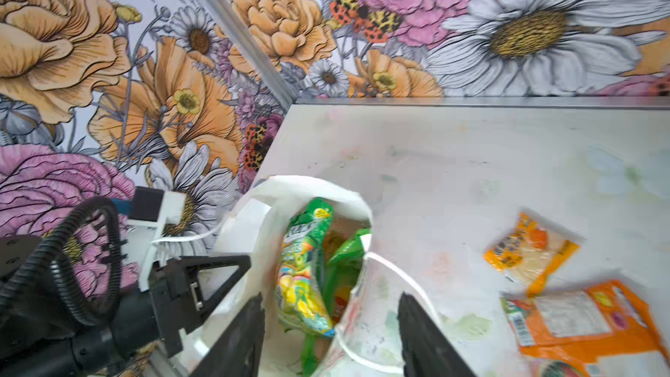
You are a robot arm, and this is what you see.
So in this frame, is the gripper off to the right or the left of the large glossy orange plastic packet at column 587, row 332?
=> left
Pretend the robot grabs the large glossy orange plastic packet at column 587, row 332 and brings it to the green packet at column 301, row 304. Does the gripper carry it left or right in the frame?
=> left
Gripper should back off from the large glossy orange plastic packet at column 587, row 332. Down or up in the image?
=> up
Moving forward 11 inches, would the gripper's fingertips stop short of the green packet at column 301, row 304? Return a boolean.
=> false
